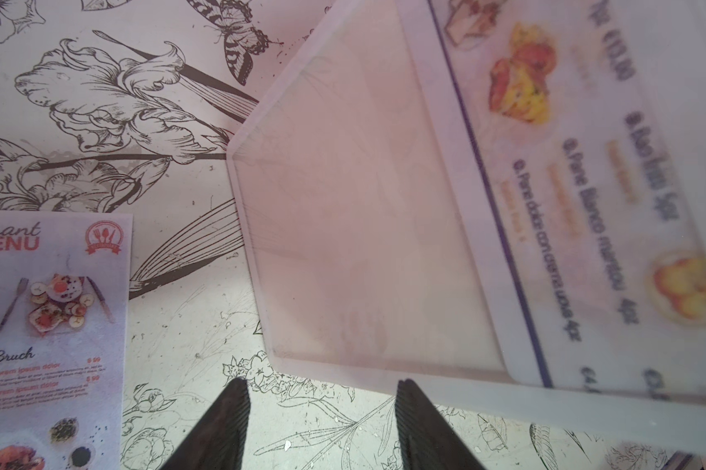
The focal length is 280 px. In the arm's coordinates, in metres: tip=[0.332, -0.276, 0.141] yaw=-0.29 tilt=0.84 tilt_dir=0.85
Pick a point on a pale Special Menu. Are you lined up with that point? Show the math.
Pale Special Menu: pixel (32, 270)
Going straight down, the gripper lands at: (251, 354)
Error right in the picture ≈ -0.134 m
Error up in the picture ≈ 0.050 m
Picture right, in the arm's axes = (cos(yaw), sin(yaw)) = (cos(-0.29), sin(-0.29)) = (0.958, -0.286)
Picture up, in the arm's axes = (-sin(yaw), cos(yaw)) = (0.286, 0.958)
Move = error right × picture right + error up × picture up = -0.134 × (0.958, -0.286) + 0.050 × (0.286, 0.958) = (-0.114, 0.086) m
New position = tip + move = (0.332, -0.276) + (-0.114, 0.086) = (0.218, -0.190) m
Length of the move = √((-0.114)² + 0.086²) = 0.143 m
Lined up (within 0.02 m)? 0.143 ≥ 0.02, so no
